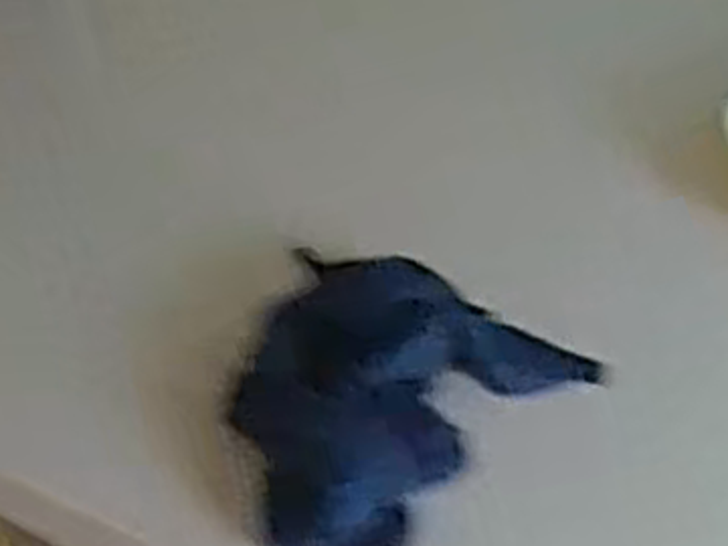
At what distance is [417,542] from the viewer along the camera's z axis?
0.69m

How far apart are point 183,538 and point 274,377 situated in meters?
0.10

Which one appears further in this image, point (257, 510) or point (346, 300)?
point (346, 300)

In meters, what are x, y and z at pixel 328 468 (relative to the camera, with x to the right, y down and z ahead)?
(-0.017, 0.094, 0.725)

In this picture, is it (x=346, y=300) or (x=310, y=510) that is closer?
(x=310, y=510)

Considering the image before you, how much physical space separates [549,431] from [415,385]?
0.07 meters

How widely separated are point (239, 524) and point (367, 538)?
62 millimetres

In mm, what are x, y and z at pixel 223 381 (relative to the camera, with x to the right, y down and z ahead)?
(-72, 56, 770)

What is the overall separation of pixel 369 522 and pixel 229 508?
6.7cm

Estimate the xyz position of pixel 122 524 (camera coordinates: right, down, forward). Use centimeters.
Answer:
(-11.8, 12.3, 73.0)

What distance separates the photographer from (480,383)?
764 millimetres

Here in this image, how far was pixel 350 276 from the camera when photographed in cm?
80.1

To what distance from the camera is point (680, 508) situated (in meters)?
0.72

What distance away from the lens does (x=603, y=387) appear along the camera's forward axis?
2.501ft

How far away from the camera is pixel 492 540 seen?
27.67 inches

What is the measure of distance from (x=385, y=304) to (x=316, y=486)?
0.371ft

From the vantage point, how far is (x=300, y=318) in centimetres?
78.9

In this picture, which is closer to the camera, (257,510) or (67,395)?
(257,510)

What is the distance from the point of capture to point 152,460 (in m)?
0.73

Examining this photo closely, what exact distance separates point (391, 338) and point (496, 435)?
73 millimetres

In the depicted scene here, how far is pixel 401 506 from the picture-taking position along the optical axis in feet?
2.35
